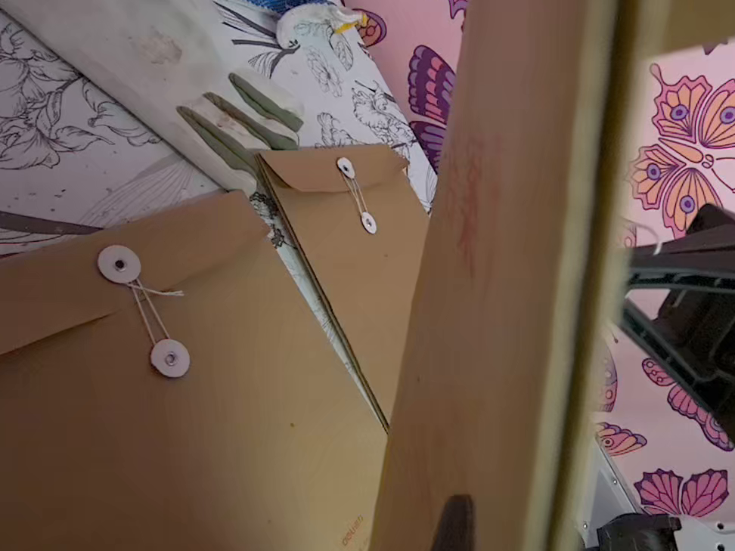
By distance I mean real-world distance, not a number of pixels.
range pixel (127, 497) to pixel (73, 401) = 5.7cm
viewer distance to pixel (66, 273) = 34.4cm
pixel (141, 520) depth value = 31.9cm
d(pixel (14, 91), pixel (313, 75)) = 31.5cm
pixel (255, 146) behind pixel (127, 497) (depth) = 17.0cm
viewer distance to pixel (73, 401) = 32.1cm
